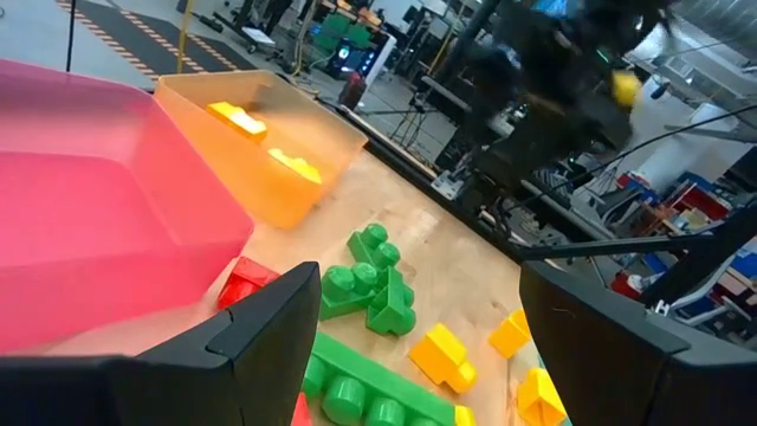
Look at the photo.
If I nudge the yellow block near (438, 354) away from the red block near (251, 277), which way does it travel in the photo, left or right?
right
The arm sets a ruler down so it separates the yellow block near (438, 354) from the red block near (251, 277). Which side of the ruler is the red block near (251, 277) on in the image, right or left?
left
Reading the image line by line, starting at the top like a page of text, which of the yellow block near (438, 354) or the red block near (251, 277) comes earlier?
the red block
